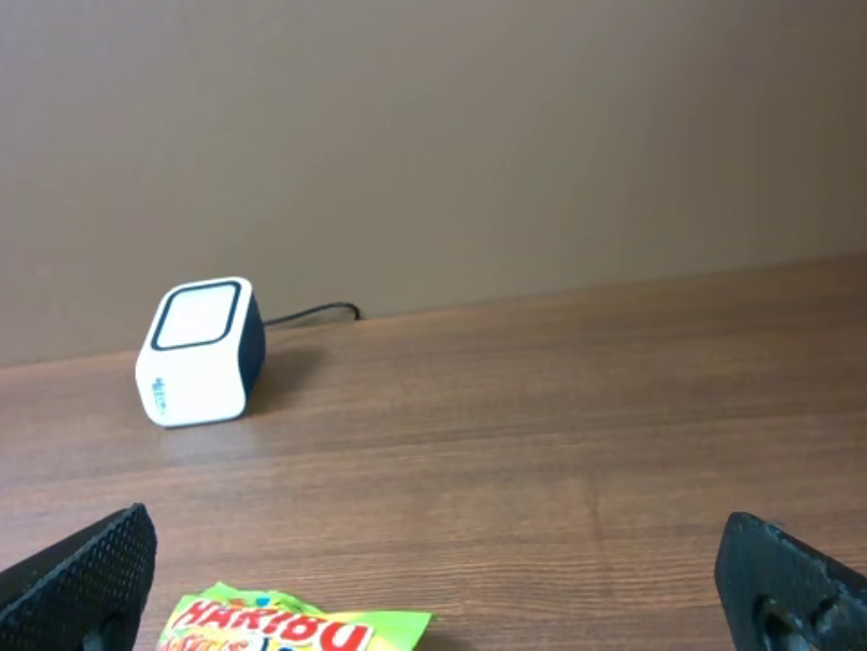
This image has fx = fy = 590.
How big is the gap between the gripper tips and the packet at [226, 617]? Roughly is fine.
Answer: Distance from the claw tips to the packet is estimated at 9 in.
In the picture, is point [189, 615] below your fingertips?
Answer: Yes.
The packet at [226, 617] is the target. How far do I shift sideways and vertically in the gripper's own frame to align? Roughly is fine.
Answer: The in-plane displacement from the gripper axis to the packet at [226, 617] amounts to 4 in left and 7 in down.
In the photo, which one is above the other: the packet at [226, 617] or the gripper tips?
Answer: The gripper tips appear above the packet at [226, 617] in the photo.
